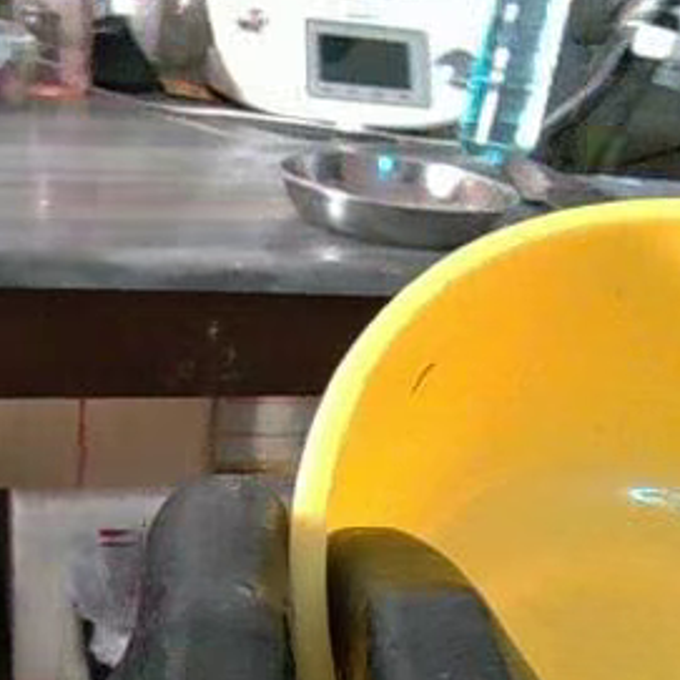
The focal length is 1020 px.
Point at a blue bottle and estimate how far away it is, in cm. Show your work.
Position in the image: (513, 74)
Edges: (493, 14), (564, 31)
Size in pixels = √((564 - 493)² + (31 - 14)²) = 73 px
Real size ≈ 6.4 cm
Depth = focal length · real size / size in pixels = 1020 · 6.4 / 73 = 89.4 cm
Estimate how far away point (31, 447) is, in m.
1.102
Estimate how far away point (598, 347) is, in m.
0.137
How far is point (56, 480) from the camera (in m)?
1.134
